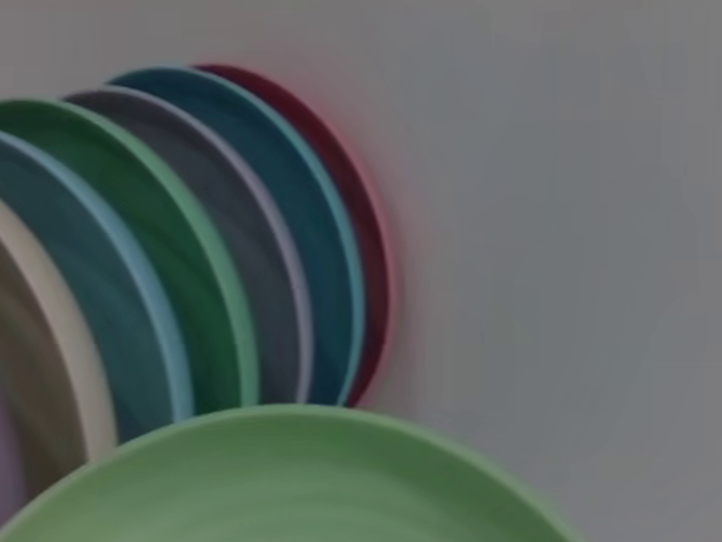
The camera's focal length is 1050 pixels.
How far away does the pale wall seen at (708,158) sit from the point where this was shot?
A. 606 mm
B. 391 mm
B.
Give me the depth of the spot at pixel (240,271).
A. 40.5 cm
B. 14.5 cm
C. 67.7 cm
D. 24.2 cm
A.
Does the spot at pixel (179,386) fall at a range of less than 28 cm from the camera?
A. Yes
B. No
B.
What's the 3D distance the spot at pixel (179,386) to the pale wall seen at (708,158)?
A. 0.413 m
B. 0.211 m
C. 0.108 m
B.
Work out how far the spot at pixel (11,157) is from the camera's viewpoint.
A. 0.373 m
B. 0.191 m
A.
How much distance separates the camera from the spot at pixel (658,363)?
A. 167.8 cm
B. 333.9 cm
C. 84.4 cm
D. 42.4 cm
D.
